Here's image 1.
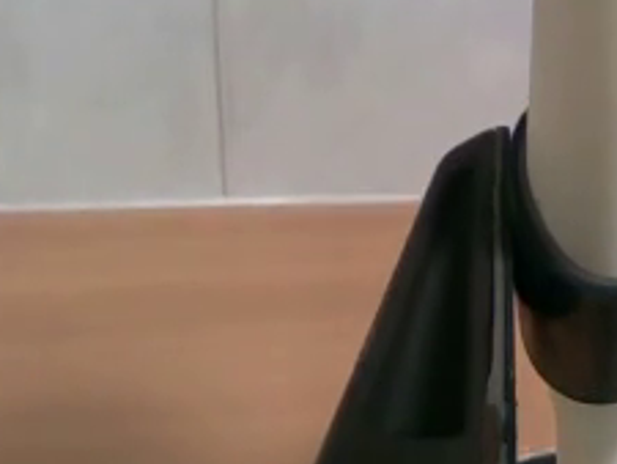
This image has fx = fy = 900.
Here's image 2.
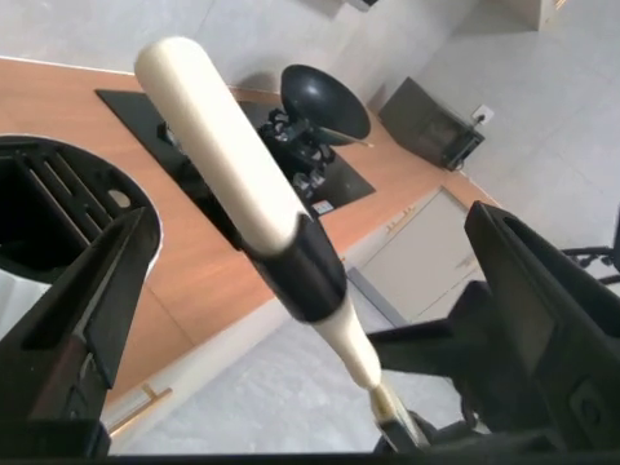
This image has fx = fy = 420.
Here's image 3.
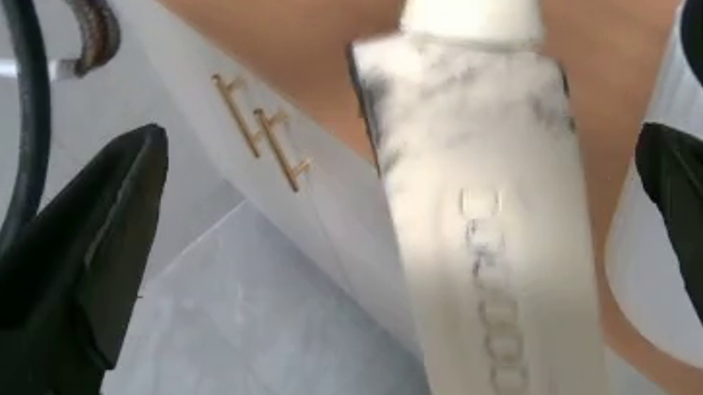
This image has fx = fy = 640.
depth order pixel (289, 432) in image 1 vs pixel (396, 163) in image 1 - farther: pixel (396, 163) in image 1
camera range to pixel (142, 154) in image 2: 66 centimetres
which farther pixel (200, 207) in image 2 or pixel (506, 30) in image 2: pixel (506, 30) in image 2
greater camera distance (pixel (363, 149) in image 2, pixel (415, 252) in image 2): pixel (415, 252) in image 2
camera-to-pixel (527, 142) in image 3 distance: 17 centimetres
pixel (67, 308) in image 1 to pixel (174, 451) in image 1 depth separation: 9 centimetres
